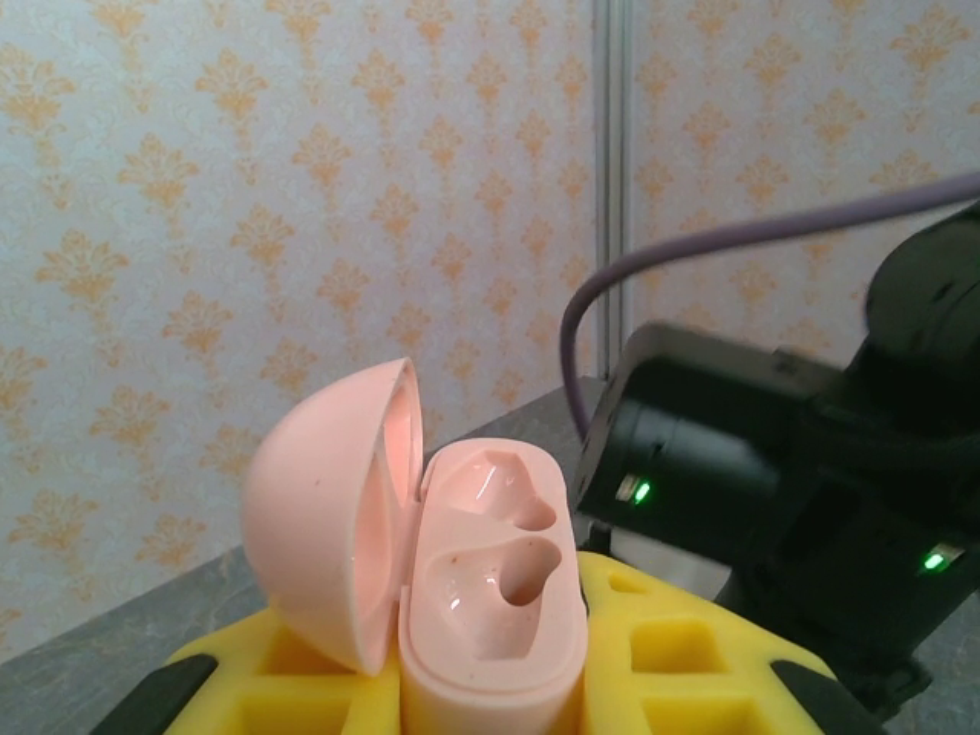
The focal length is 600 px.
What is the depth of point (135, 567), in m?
0.52
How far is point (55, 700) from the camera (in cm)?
43.1
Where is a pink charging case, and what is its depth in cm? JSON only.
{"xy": [444, 547], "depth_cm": 7.2}
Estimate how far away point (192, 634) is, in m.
0.48
